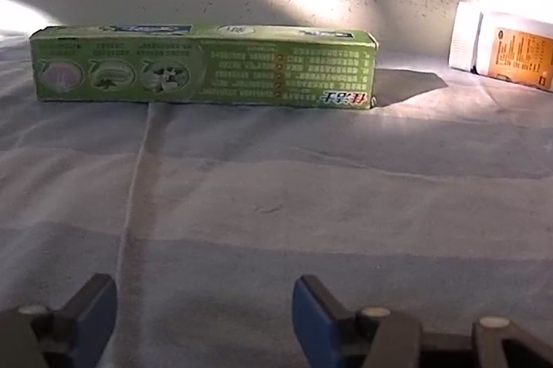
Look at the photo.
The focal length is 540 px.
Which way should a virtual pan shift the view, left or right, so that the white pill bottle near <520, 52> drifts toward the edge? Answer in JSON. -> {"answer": "left"}
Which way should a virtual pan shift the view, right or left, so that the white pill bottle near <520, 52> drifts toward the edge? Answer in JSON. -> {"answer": "left"}
